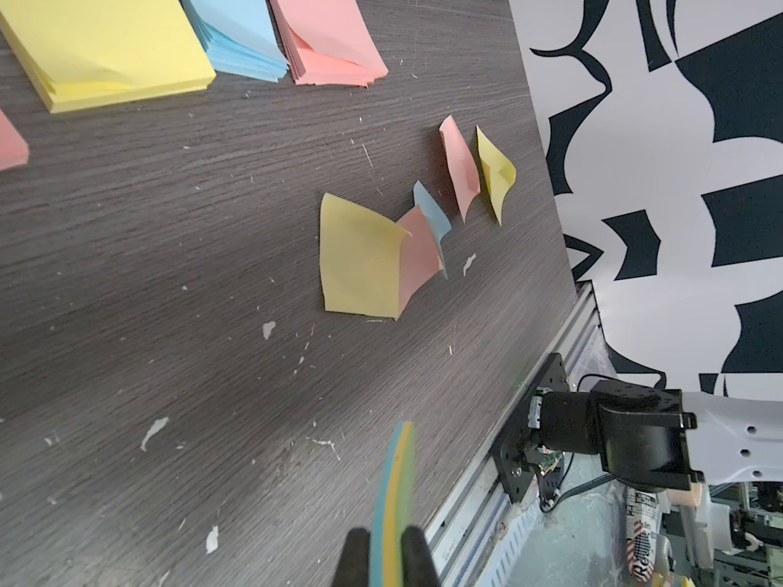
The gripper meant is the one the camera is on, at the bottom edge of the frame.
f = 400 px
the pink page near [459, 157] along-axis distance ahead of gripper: 35.3 cm.
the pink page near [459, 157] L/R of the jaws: Right.
